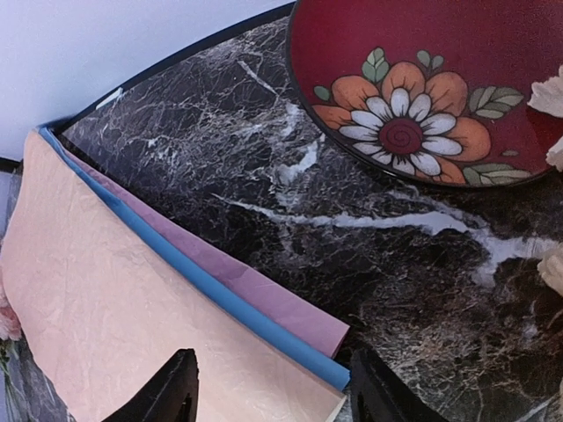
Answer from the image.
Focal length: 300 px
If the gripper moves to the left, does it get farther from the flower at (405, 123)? yes
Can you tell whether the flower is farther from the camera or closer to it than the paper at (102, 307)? closer
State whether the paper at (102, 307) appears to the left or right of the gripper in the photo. left
